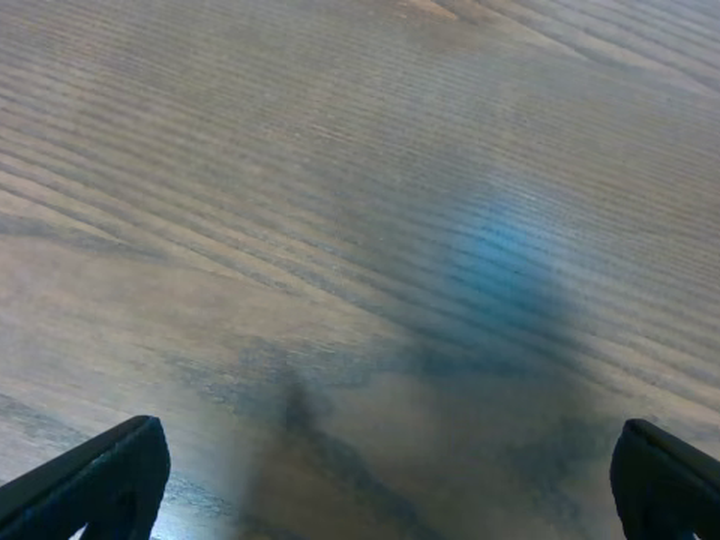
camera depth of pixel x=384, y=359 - 17.9 centimetres
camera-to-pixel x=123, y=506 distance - 8.5 centimetres
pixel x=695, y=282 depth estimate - 20.3 centimetres
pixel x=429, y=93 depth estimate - 23.5 centimetres
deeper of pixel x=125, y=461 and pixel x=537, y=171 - pixel x=537, y=171
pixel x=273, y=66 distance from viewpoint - 23.3 centimetres
